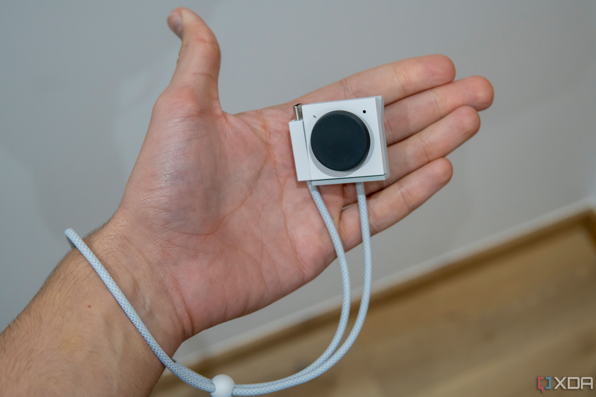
<question>Which lies at the greater depth: the white webcam or point column 460, row 20? Answer in a sentence.</question>
<answer>In terms of distance to the camera, between the white webcam and point column 460, row 20 the larger belongs to point column 460, row 20.</answer>
<question>So how far is the circular lens housing near column 340, row 140 from point column 7, row 205 (m)? Answer in a sentence.</question>
<answer>The segment joining the circular lens housing near column 340, row 140 and point column 7, row 205 has a length of 0.174 m.</answer>
<question>So how far away from us is the circular lens housing in this picture (m)? Answer in a sentence.</question>
<answer>Judging by eye, the circular lens housing is 0.222 m from the camera.</answer>
<question>the depth at point column 227, row 163 (m)? Answer in a sentence.</question>
<answer>The distance between the lens and point column 227, row 163 is 0.240 m.</answer>
